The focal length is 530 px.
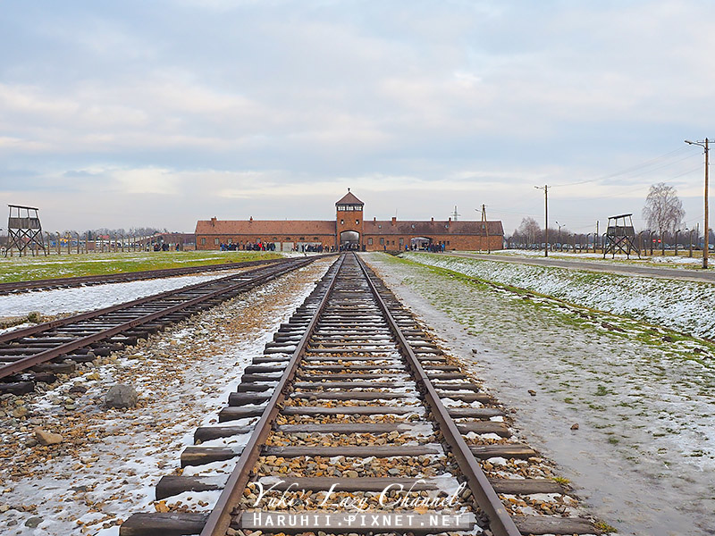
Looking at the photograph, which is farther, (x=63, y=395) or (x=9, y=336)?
(x=9, y=336)

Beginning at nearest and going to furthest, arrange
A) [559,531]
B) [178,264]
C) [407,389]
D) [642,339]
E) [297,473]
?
[559,531] < [297,473] < [407,389] < [642,339] < [178,264]

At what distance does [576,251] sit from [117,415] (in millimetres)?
79242

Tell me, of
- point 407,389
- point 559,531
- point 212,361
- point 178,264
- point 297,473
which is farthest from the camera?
point 178,264

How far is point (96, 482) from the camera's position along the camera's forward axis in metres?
4.02

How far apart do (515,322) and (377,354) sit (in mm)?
5553

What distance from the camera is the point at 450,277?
29.2 meters

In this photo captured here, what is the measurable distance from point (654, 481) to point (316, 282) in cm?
1985

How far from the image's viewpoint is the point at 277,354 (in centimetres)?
827

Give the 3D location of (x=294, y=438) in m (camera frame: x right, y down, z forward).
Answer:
(-0.56, 1.51, 4.66)

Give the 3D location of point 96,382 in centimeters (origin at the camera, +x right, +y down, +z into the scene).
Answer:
(-341, 151, 689)

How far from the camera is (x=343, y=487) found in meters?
3.69

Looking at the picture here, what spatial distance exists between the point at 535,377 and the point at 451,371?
4.05 feet

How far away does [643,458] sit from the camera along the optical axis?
4.54 metres

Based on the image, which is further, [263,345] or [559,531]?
[263,345]

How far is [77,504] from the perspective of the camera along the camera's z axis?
12.1 ft

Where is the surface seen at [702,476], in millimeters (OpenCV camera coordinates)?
(2737, 1658, 4176)

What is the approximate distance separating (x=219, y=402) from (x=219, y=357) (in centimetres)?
252

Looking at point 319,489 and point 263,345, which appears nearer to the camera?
point 319,489

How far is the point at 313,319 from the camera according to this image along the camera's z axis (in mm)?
11109

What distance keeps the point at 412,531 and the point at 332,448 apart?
124 centimetres

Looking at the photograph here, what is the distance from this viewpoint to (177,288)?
2034 cm

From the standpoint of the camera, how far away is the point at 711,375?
747 centimetres
